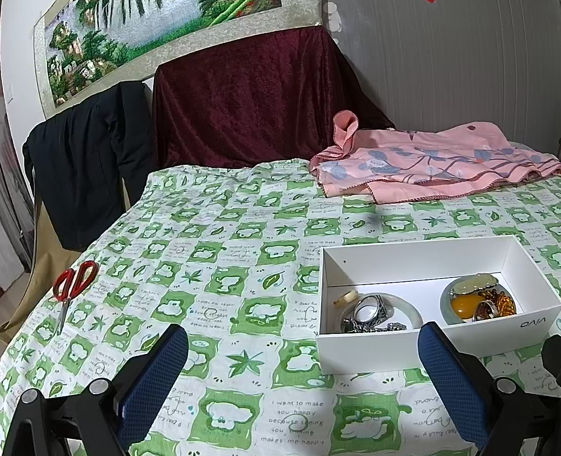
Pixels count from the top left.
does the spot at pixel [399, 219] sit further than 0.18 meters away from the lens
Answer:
Yes.
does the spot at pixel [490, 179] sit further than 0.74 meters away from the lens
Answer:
No.
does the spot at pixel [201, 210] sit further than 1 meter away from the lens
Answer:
No.
